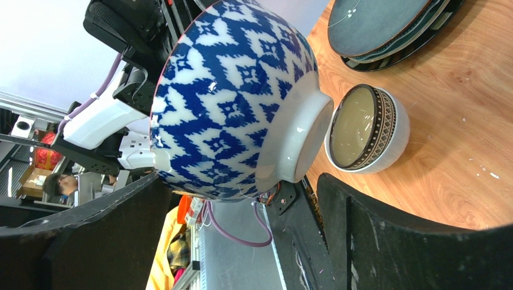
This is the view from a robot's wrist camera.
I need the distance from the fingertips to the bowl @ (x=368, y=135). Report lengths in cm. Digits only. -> 21
